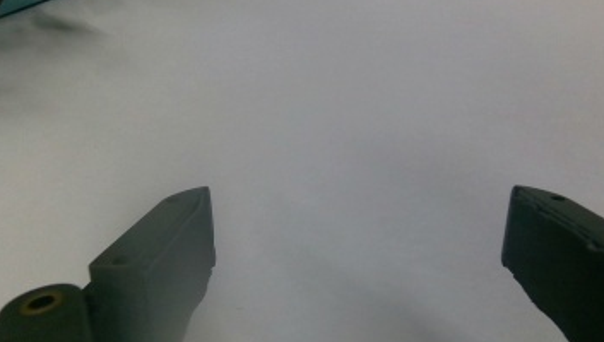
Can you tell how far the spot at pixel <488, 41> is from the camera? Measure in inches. It's 9.5 in away.
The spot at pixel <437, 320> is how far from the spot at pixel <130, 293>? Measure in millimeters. My estimate is 110 mm.
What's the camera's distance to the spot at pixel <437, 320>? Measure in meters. That's 0.133 m.
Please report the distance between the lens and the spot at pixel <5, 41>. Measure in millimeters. It's roughly 307 mm from the lens.
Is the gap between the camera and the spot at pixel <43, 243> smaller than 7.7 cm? no
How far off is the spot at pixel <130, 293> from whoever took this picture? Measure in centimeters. Around 6.5 cm.
